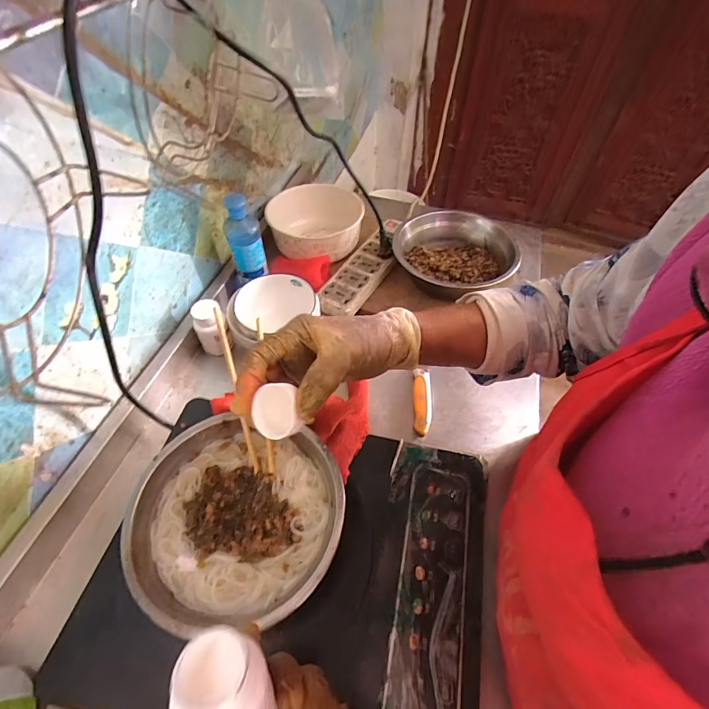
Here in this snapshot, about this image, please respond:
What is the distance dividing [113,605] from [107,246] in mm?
338

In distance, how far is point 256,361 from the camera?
0.263 meters

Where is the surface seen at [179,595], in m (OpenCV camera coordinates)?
(-0.141, 0.195, 0.309)

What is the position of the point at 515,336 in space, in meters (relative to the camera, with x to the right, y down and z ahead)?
(0.144, -0.016, 0.341)

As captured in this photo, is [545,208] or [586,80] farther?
[545,208]

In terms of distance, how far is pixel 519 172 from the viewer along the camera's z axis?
140.4cm

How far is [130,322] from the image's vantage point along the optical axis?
45.1 centimetres

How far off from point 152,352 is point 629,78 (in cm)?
146.9

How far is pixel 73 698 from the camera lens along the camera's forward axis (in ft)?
0.978

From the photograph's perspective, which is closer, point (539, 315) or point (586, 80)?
point (539, 315)

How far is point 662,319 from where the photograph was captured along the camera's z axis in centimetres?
22.0

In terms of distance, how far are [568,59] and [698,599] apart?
1358 mm

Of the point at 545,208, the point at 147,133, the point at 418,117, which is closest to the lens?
the point at 147,133

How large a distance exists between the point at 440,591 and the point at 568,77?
1.390 meters

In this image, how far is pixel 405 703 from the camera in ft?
0.989

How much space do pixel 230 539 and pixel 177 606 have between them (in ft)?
0.191

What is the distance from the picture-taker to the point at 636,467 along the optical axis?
205 mm

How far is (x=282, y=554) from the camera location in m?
0.329

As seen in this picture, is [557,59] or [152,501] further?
[557,59]

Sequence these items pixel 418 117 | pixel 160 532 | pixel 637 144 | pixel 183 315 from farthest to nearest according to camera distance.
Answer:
pixel 418 117
pixel 637 144
pixel 183 315
pixel 160 532

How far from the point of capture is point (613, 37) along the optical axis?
1018 millimetres

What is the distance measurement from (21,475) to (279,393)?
0.303 meters

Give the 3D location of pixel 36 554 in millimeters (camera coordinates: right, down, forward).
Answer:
(-335, 210, 403)
